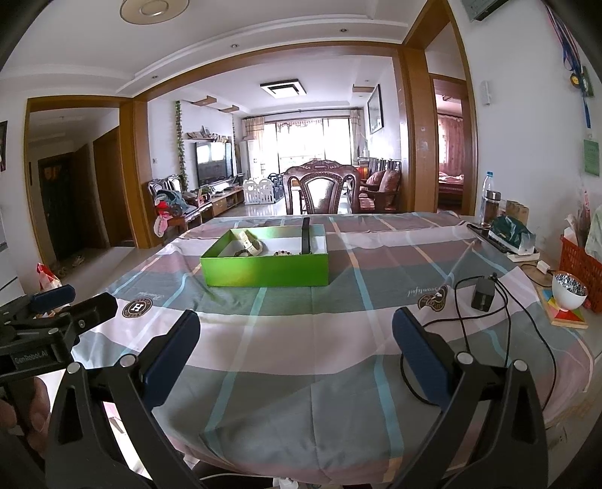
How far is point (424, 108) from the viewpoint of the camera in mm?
1839

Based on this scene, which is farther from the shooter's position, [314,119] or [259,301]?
[314,119]

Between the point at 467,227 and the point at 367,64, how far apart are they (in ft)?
10.859

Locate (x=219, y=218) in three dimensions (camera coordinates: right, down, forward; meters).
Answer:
(-0.386, -0.129, 1.088)

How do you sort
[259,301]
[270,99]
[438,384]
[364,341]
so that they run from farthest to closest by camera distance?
1. [270,99]
2. [259,301]
3. [364,341]
4. [438,384]

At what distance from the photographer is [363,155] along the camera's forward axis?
5.359 meters

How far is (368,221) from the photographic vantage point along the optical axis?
88.3cm

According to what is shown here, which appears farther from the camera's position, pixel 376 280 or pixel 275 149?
pixel 275 149

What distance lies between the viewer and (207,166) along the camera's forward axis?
4557 millimetres

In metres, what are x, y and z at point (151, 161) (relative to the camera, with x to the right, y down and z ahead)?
(-2.341, -1.331, 2.997)

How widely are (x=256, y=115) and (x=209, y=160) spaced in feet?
6.345

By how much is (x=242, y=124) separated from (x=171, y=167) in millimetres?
2855

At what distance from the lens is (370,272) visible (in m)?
0.518

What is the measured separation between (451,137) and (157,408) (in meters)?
5.610

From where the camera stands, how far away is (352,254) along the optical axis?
0.609 meters

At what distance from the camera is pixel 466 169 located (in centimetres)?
262.8

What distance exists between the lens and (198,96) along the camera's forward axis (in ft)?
11.305

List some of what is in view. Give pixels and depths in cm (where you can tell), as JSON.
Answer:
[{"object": "dining chair", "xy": [324, 188], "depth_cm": 128.5}, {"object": "green box", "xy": [263, 273], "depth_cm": 47.2}, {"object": "white watch", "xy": [251, 243], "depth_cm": 61.7}, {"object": "green packet", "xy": [512, 233]}, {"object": "looping cable", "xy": [495, 278]}, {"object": "white bowl", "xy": [569, 292]}]
